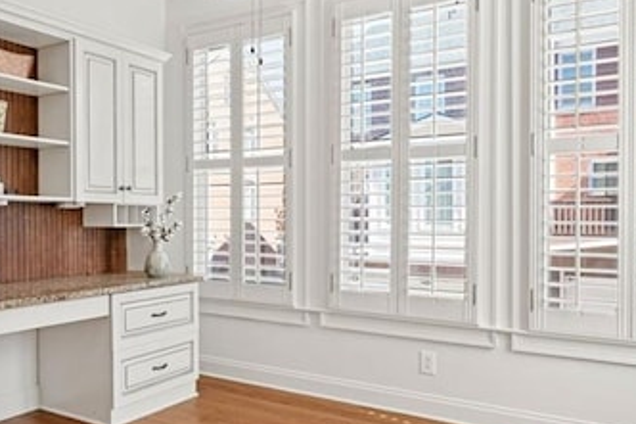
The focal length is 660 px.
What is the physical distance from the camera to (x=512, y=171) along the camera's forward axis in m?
3.65

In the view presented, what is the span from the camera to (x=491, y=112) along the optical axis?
3.69 metres

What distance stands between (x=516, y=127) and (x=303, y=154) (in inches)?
50.2

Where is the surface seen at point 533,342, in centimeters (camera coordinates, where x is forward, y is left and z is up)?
(363, -111, -68)

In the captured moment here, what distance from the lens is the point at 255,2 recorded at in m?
4.38

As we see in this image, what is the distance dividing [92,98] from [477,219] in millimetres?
2290

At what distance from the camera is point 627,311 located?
3.38 meters

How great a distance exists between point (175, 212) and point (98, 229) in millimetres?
615

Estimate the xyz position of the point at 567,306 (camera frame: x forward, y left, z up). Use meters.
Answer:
(3.51, -1.24, -0.47)

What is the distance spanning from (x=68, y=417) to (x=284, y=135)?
7.11 feet

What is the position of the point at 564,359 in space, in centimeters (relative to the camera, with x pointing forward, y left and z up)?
(358, -124, -76)

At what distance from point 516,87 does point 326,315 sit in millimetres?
1730

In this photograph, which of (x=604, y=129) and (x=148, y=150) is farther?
(x=148, y=150)

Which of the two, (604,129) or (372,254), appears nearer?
(604,129)

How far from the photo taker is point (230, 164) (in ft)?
14.7

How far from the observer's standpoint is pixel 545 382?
362 cm

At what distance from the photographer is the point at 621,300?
134 inches

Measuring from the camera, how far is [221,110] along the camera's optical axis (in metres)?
4.53

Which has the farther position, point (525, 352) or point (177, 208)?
point (177, 208)

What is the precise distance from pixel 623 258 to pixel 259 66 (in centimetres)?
236

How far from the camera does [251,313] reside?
14.6 ft
